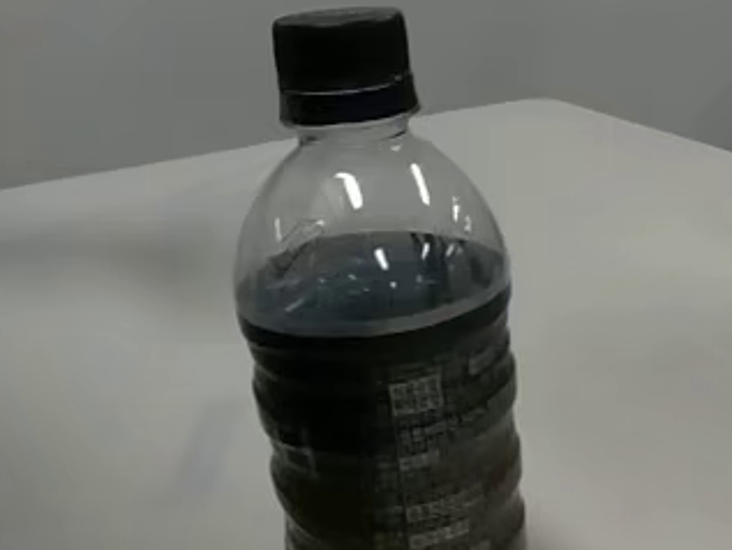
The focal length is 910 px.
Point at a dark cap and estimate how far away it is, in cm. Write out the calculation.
Pixel: (319, 70)
Opposite edges: (278, 72), (407, 59)
Apparent size = √((407 - 278)² + (72 - 59)²) = 130 px
True size ≈ 2.8 cm
Depth = focal length · true size / apparent size = 910 · 2.8 / 130 = 19.6 cm
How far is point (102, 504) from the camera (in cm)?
35.6
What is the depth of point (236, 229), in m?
0.661
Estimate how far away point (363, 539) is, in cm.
22.4
